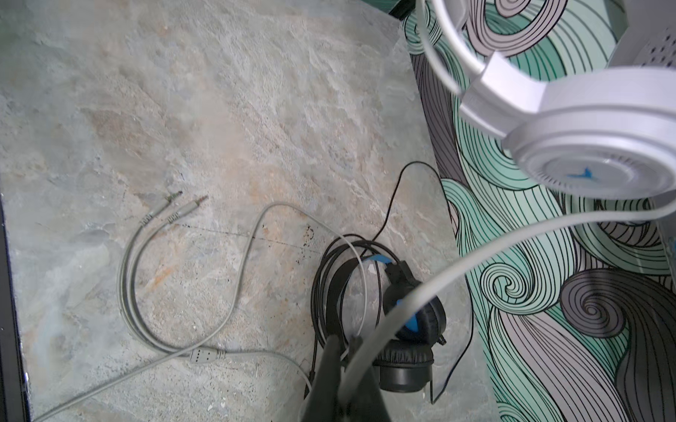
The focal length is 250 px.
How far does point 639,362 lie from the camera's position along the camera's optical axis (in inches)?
17.40

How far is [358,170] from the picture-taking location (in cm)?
48.2

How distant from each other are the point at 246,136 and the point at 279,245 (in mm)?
153

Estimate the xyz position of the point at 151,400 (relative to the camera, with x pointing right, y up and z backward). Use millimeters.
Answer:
(-181, -173, -254)

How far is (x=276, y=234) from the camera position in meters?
0.360

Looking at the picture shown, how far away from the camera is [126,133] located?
0.277 metres

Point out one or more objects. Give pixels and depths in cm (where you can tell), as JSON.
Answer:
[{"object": "black headset", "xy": [409, 318]}, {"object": "white headset", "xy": [580, 113], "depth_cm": 12.1}]

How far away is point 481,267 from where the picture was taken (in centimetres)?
63.2

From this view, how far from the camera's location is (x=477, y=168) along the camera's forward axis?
0.612 m

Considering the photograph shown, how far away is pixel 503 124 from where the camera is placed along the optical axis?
158 millimetres

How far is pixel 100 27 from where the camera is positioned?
0.916 feet

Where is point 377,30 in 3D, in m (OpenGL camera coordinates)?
(0.096, 0.412, -0.603)

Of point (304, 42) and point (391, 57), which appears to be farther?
point (391, 57)

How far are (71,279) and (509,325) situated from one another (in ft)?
2.532

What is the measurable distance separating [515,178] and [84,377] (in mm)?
731

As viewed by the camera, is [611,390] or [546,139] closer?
[546,139]

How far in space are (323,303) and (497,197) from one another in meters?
0.473

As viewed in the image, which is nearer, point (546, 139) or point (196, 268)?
point (546, 139)
